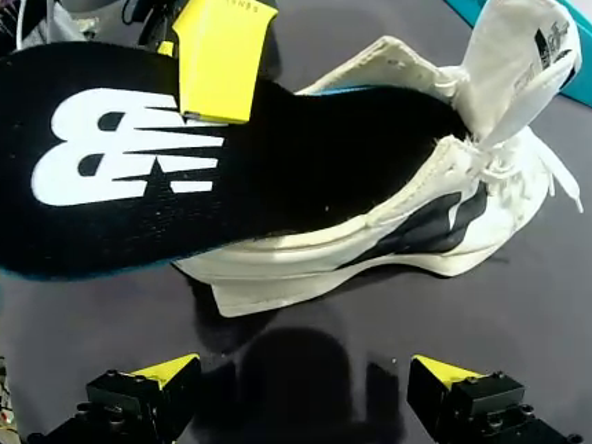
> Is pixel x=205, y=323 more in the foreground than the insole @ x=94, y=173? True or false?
False.
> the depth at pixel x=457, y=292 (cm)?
Approximately 17.9 cm.
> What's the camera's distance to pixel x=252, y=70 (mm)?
Approximately 70 mm.
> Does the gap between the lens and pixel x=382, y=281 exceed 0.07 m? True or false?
True.
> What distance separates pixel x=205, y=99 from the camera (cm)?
Approximately 6.5 cm.
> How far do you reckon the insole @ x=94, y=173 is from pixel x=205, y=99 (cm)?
Approximately 3.2 cm.
